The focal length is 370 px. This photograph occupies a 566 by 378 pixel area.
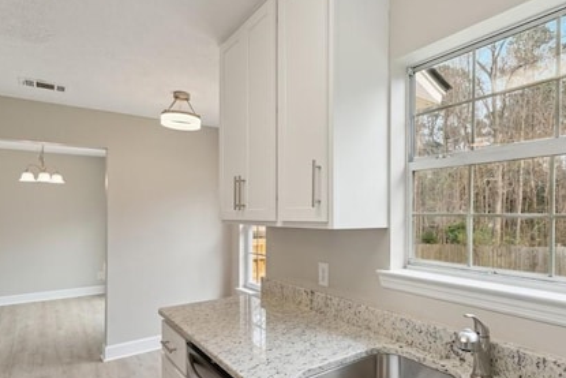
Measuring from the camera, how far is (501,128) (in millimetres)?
1268

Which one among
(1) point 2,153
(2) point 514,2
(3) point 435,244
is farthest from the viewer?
(1) point 2,153

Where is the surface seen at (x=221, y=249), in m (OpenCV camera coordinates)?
(-0.70, 0.74, 4.68)

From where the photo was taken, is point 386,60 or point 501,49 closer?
point 501,49

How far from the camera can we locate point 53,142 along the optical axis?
12.5ft

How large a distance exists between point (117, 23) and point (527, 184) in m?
2.18

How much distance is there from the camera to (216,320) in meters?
1.83

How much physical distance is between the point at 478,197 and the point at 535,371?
2.03ft

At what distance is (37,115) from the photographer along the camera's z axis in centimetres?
377

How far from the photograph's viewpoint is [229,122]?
216cm

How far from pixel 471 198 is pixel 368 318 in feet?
2.22

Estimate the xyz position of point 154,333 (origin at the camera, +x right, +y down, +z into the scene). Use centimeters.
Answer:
(-130, 152, 410)

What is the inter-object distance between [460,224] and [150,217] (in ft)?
11.5

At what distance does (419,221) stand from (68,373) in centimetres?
352

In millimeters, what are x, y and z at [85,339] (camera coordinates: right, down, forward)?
(-2174, 1705, 4534)

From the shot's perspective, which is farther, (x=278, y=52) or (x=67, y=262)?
(x=67, y=262)

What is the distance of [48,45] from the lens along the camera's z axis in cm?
257

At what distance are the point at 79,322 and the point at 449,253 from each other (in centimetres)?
519

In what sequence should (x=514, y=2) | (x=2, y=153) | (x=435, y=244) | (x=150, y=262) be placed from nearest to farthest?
(x=514, y=2) → (x=435, y=244) → (x=150, y=262) → (x=2, y=153)

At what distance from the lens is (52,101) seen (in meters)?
3.79

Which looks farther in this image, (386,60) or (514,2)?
(386,60)

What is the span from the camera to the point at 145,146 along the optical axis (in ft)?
13.9

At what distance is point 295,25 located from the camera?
5.34 ft
